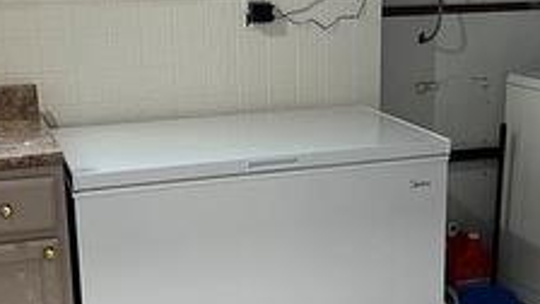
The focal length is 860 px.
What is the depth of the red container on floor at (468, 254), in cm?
353.1
